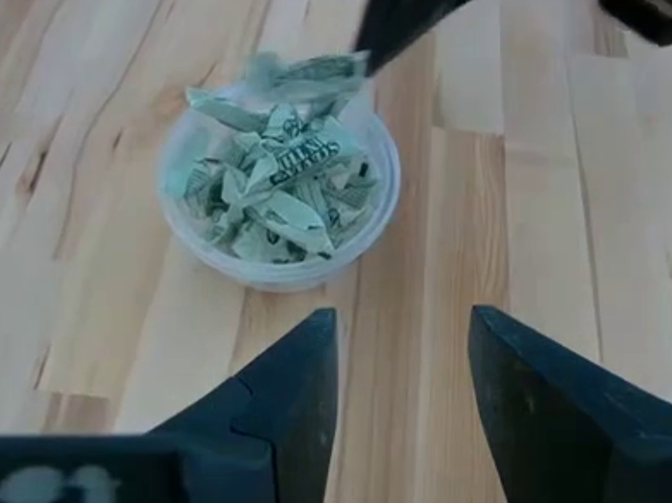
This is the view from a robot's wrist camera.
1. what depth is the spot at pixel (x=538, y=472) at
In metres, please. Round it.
Approx. 0.08 metres
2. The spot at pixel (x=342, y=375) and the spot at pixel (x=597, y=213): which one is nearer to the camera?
The spot at pixel (x=342, y=375)
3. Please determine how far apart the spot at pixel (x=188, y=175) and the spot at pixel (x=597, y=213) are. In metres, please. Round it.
Approx. 0.22 metres
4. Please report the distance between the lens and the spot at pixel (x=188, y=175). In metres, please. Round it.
Approx. 0.25 metres
